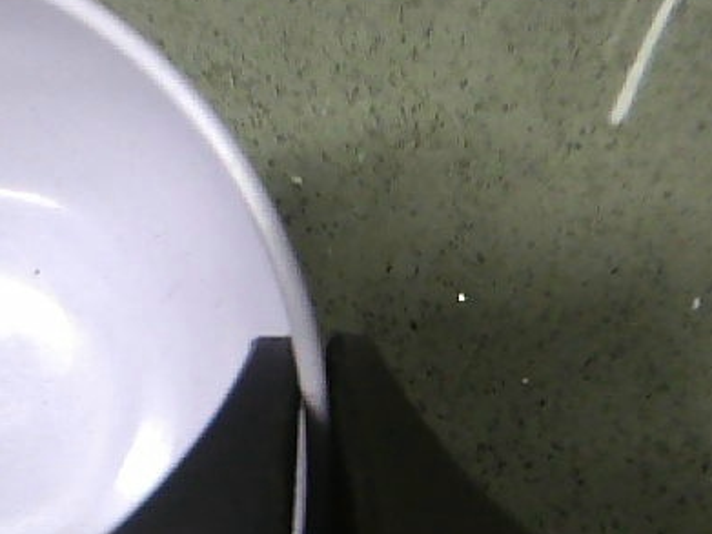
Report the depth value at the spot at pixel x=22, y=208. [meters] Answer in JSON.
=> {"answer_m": 0.167}
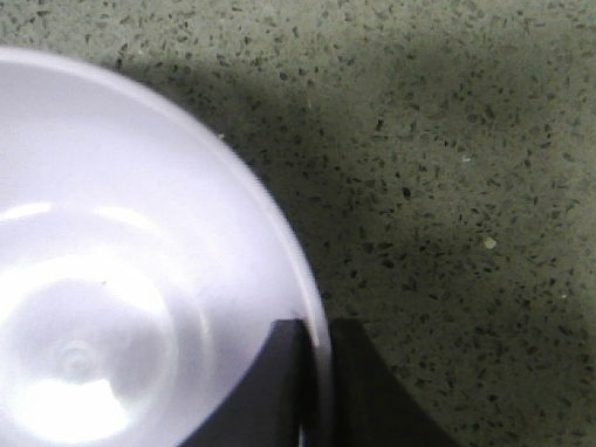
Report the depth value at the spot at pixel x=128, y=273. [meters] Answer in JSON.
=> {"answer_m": 0.161}
